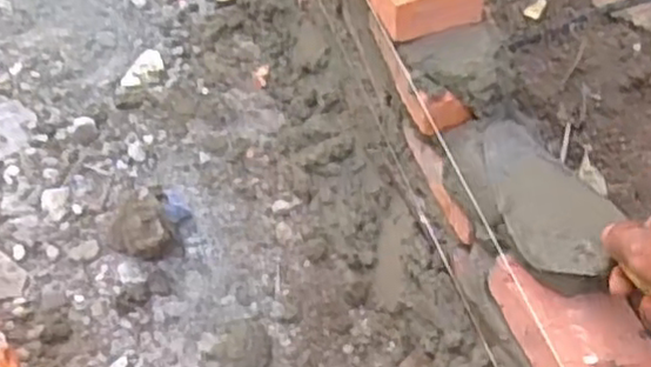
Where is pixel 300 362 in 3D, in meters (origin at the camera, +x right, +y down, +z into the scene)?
(-0.023, 0.170, 0.734)

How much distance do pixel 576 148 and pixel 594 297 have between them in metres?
0.177

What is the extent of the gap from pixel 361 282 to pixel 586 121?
0.266 metres

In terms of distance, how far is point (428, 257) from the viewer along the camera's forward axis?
0.709 m

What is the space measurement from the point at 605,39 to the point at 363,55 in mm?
241

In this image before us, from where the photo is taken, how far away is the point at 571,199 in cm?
58.8

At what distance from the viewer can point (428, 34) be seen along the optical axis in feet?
2.218

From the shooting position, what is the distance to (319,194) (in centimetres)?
84.1

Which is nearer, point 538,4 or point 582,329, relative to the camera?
point 582,329

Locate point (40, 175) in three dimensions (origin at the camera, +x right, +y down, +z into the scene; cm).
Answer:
(-29.5, -0.5, 87.6)

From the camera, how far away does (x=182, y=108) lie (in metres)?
0.922

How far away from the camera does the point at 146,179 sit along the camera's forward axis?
0.873 meters

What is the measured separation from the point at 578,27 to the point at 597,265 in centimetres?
27.5

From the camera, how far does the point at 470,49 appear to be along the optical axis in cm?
64.9

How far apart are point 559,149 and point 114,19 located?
587 millimetres

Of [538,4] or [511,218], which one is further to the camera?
[538,4]

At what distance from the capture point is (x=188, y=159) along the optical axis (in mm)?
890

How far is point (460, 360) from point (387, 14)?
301 millimetres

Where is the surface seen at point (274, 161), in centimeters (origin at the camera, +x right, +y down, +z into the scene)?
(-5.3, -2.2, 88.6)

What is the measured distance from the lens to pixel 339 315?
29.83 inches
